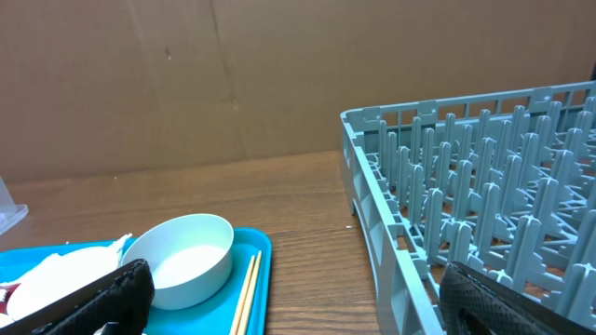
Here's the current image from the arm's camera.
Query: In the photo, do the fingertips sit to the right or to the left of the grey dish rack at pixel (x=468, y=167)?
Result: left
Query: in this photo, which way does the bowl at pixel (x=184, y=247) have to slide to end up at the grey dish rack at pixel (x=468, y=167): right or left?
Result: right
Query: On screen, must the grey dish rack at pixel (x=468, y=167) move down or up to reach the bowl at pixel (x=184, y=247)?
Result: down
